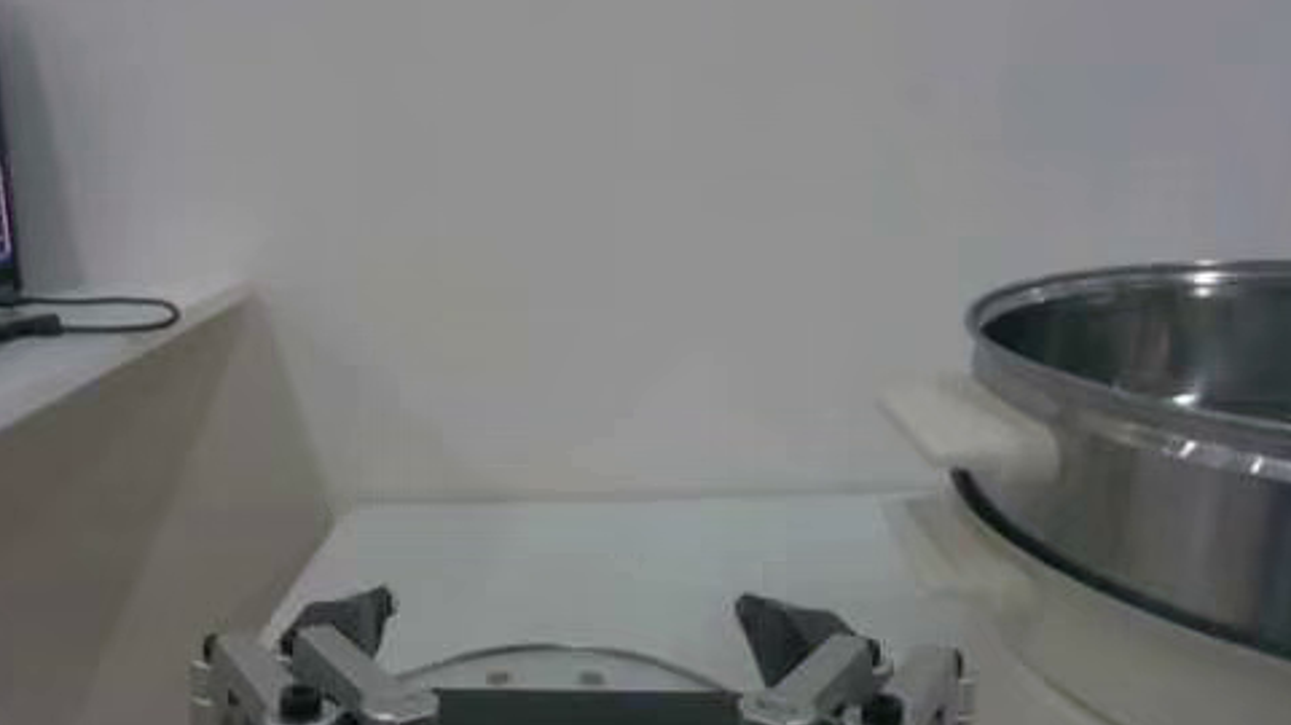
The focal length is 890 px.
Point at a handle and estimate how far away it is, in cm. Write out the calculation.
Location: (967, 428)
Opposite edges: (887, 413), (1052, 436)
Size in pixels = √((1052 − 887)² + (436 − 413)²) = 167 px
Actual size ≈ 6.2 cm
Distance = focal length × actual size / size in pixels = 890 × 6.2 / 167 = 33.0 cm
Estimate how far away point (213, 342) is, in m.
0.76
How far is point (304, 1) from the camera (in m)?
0.68
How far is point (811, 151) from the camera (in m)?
0.68
